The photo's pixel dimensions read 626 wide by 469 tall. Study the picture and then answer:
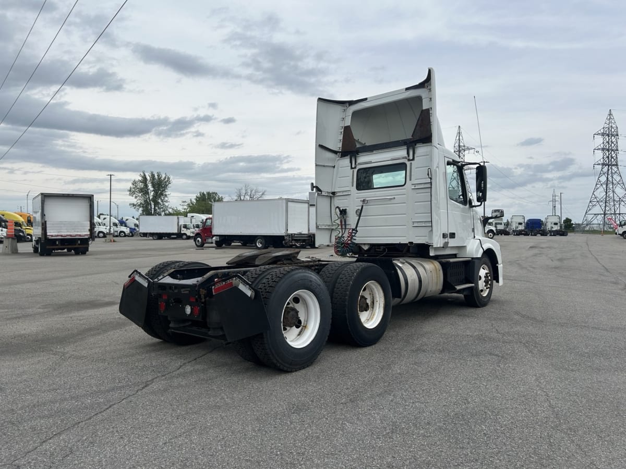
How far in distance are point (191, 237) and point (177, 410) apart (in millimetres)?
51378

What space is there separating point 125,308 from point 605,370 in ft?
16.9

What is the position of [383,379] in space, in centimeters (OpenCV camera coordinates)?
(66, 135, 442)

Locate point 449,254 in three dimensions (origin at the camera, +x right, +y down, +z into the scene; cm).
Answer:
(233, 34, 809)

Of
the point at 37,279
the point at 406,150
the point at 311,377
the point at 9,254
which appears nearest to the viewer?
the point at 311,377

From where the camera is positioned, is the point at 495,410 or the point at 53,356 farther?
the point at 53,356

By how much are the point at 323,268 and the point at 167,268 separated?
188 centimetres

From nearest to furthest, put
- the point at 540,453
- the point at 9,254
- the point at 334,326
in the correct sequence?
the point at 540,453, the point at 334,326, the point at 9,254

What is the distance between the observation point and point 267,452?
3.01m

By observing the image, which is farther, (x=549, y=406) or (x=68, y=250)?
(x=68, y=250)

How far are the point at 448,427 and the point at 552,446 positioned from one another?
2.17 ft

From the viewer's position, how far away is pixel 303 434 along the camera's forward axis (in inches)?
128

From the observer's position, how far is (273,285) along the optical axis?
4.46 metres

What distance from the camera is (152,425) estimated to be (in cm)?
342

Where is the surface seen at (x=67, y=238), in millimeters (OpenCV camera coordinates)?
(-12288, 195, 23703)

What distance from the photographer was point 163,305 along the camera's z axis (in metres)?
4.92

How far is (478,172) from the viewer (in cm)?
796

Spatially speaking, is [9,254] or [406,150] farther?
[9,254]

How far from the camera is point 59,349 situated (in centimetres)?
560

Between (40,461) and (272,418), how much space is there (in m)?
1.50

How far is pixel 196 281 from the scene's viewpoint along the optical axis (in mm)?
4719

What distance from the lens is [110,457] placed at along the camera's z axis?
9.67 feet

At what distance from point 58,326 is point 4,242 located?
23008 millimetres
